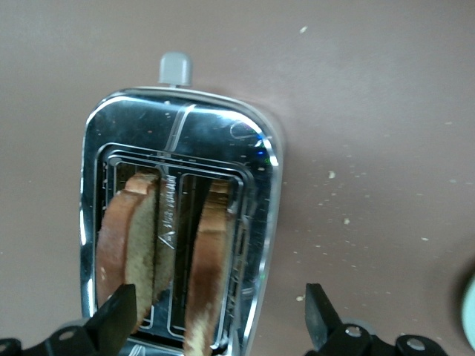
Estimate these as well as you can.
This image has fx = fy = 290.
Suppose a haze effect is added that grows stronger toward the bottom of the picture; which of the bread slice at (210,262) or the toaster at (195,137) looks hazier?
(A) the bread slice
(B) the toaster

(A)

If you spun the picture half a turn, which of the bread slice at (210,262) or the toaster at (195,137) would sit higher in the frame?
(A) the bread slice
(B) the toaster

(A)

